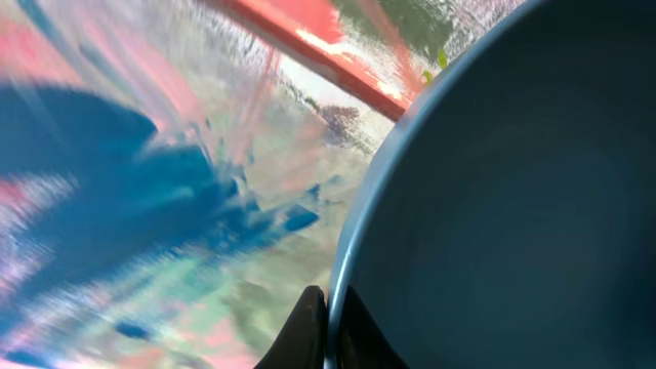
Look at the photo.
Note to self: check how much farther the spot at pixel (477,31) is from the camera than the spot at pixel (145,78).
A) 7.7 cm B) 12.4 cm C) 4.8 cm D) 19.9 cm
A)
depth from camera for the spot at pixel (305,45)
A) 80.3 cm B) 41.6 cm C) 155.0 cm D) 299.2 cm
B)
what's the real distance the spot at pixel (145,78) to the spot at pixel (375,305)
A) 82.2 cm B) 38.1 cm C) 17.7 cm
B)
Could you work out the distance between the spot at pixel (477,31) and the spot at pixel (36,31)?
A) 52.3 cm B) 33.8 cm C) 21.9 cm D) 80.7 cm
A)
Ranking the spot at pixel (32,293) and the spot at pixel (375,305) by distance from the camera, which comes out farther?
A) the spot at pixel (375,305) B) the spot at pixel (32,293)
B)
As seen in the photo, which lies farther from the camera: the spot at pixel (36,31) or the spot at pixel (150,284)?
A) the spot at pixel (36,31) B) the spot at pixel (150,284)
B)
